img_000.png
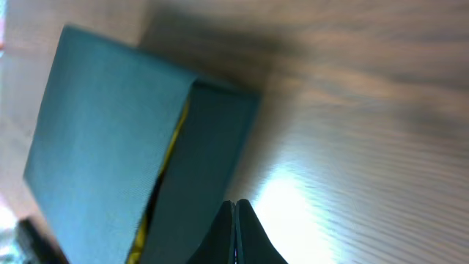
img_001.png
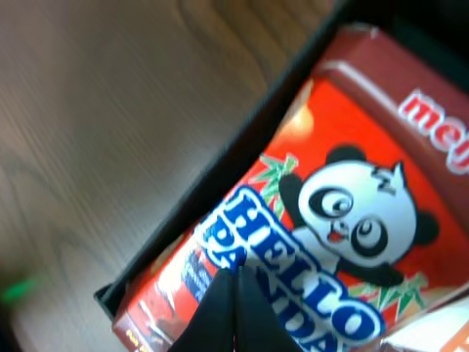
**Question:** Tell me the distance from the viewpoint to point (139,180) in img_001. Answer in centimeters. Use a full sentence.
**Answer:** The camera is separated from point (139,180) in img_001 by 23.0 cm.

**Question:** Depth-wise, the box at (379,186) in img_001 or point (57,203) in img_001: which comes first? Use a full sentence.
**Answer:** Between the box at (379,186) in img_001 and point (57,203) in img_001, the one more in the foreground is the box at (379,186) in img_001.

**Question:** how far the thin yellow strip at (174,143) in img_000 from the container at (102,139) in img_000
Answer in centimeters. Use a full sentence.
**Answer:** The 3D distance between the thin yellow strip at (174,143) in img_000 and the container at (102,139) in img_000 comes to 6.9 cm.

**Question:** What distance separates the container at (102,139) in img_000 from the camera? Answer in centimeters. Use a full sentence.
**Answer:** The estimated depth of the container at (102,139) in img_000 from the camera is 17.4 cm.

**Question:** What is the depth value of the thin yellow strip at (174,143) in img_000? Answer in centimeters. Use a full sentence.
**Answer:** The distance from the camera to the thin yellow strip at (174,143) in img_000 is 14.1 cm.

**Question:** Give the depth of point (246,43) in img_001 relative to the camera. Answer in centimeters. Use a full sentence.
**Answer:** The depth of point (246,43) in img_001 is 18.1 cm.

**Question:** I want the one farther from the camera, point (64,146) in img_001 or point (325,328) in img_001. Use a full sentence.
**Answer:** Comparing point (64,146) in img_001 with point (325,328) in img_001, the object at greater depth is point (64,146) in img_001.

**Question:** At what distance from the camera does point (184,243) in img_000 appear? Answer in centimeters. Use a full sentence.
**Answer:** Point (184,243) in img_000 appears at a camera distance of 18.2 cm.

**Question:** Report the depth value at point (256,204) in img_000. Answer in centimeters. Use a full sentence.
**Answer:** In camera coordinates, point (256,204) in img_000 has a depth of 20.6 cm.

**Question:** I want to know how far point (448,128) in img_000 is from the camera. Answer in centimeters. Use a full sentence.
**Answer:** Point (448,128) in img_000 is at a depth of 13.4 cm.

